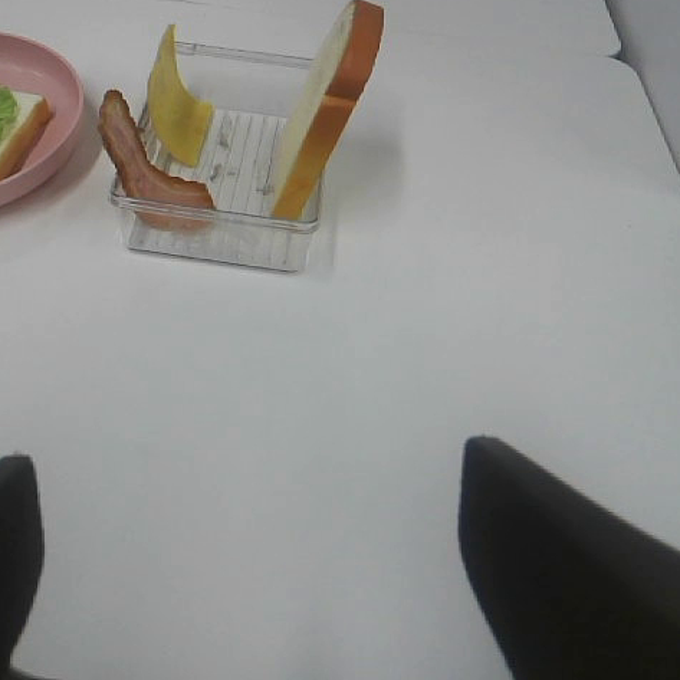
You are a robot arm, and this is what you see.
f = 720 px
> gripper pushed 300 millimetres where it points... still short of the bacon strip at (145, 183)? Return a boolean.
true
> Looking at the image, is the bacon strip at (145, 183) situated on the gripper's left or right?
left
